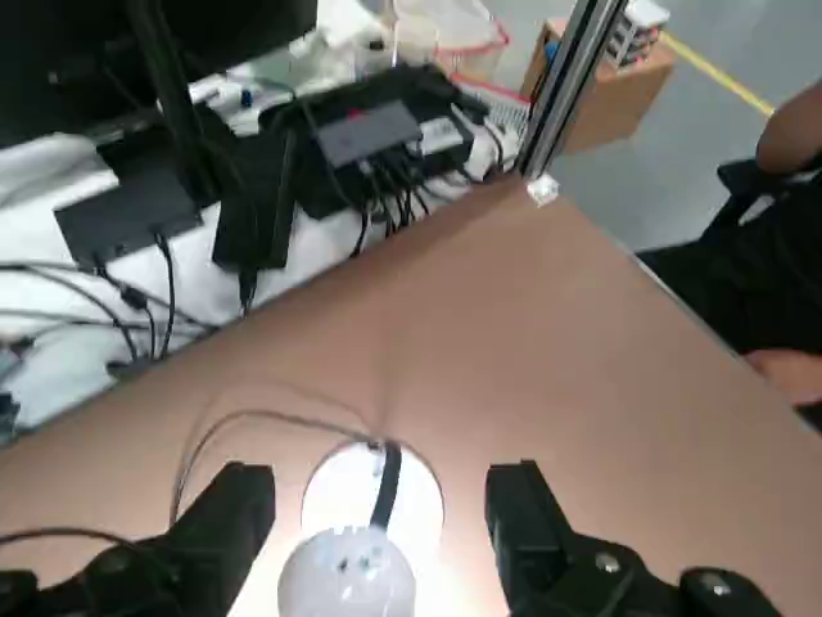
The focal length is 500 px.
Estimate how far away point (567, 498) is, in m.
0.531
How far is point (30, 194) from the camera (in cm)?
64.3
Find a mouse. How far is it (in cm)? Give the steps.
Location: (343, 572)
Edge pixels: (283, 572), (411, 572)
Size in the image = 411 - 283 = 128 px
True size: about 4.8 cm
Distance from the camera = focal length * true size / size in the image = 500 * 4.8 / 128 = 18.8 cm
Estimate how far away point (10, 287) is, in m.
0.577
